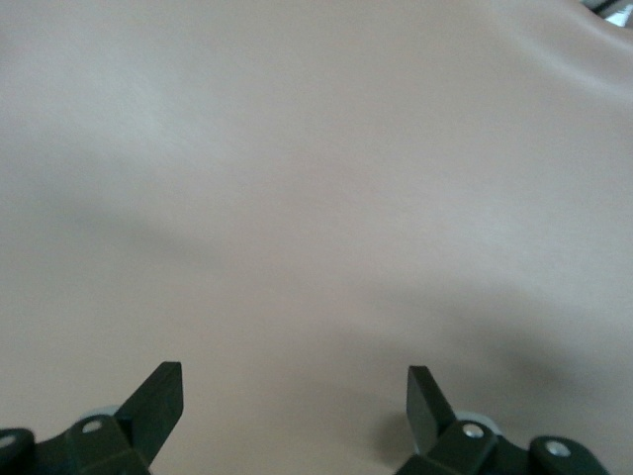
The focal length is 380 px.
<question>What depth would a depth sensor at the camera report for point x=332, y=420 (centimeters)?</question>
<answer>49cm</answer>
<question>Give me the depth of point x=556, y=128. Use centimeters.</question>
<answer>45cm</answer>
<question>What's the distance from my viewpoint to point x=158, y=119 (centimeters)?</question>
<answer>44cm</answer>
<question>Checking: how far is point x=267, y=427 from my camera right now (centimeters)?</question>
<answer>49cm</answer>
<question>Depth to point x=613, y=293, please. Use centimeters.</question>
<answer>48cm</answer>
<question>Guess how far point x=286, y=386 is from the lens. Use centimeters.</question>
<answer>48cm</answer>
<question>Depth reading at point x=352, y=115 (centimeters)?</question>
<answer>45cm</answer>
